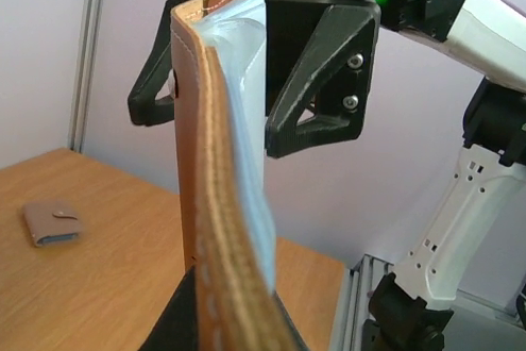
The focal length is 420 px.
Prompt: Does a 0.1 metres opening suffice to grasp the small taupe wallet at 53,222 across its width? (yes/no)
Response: Yes

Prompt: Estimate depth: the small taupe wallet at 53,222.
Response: I'd say 69.5 centimetres.

